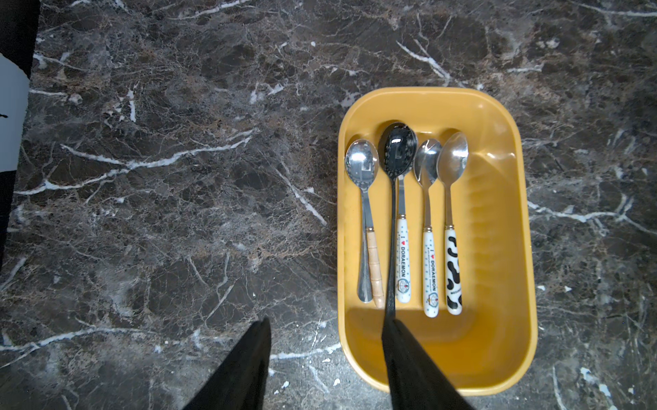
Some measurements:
Distance from the fingertips to the black spoon near (397, 147): 19.9 centimetres.
The separation between the fingertips and the yellow storage box near (490, 248) measures 21.8 centimetres.
